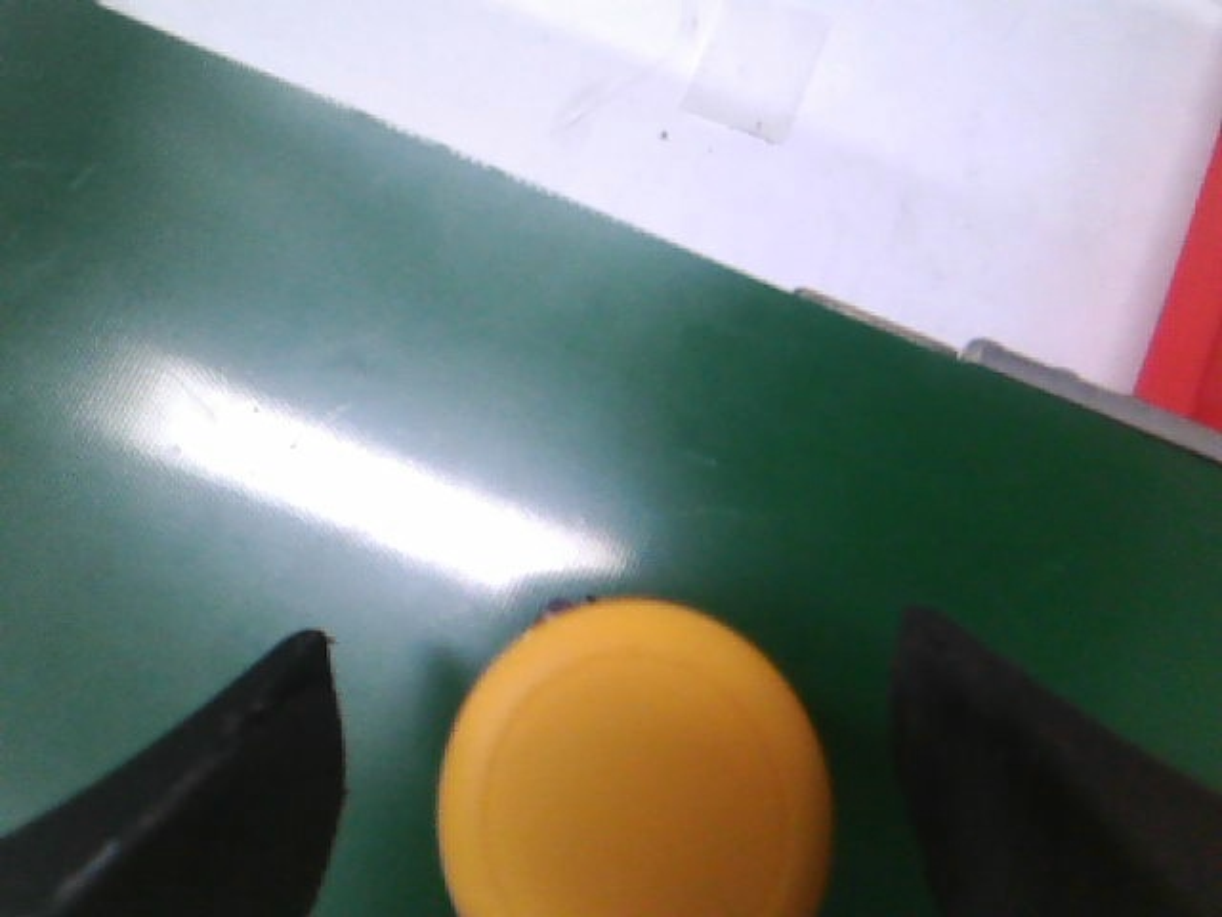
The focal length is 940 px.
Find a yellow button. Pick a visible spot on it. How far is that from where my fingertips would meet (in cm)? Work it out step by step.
Where the fingertips would meet: pixel (628, 694), depth: about 11.7 cm
Yellow button: pixel (634, 772), depth: about 11.0 cm
Ahead = object depth - fingertip depth = 11.0 - 11.7 = -0.7 cm
Right of the fingertips: about 0.1 cm
Down from the fingertips: about 0.7 cm
Distance = sqrt(ahead^2 + right^2 + down^2) = sqrt((-0.7)^2 + 0.1^2 + 0.7^2) = 1.0 cm
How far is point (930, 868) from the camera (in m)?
0.105
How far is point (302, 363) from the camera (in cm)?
17.7
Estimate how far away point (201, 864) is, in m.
0.079
